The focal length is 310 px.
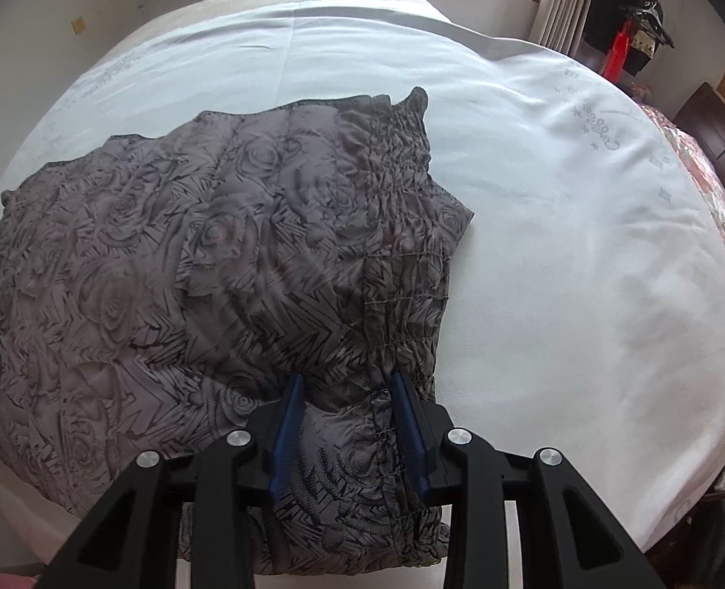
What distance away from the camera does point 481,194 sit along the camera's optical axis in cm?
19.6

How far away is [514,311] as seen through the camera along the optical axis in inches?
6.49

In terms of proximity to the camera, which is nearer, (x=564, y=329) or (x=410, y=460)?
(x=410, y=460)

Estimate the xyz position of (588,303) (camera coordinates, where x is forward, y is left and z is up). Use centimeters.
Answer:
(17.0, -15.5, -0.5)

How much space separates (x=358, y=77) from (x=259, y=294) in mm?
238

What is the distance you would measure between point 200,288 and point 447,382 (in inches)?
5.15

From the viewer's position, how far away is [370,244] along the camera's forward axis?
5.42 inches

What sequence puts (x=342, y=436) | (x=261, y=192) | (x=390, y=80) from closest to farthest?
(x=342, y=436) < (x=261, y=192) < (x=390, y=80)

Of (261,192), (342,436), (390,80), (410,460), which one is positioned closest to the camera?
(410,460)

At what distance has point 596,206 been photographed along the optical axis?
20.5cm

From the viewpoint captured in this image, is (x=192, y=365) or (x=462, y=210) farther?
(x=462, y=210)

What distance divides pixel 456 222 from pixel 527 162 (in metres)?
0.11

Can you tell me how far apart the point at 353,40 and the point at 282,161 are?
0.28 m

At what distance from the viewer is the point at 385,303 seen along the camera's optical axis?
13.1cm

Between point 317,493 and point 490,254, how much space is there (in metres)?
0.16

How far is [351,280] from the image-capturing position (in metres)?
0.13

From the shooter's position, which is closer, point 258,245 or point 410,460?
point 410,460

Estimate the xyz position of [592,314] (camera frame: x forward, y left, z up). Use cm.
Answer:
(16.7, -15.6, -1.3)

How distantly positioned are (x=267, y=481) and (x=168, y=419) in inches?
3.16

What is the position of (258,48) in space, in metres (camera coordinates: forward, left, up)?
(0.294, 0.131, 0.324)

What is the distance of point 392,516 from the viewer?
9.9 centimetres

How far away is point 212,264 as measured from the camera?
0.14 meters

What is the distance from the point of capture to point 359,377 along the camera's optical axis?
0.409ft
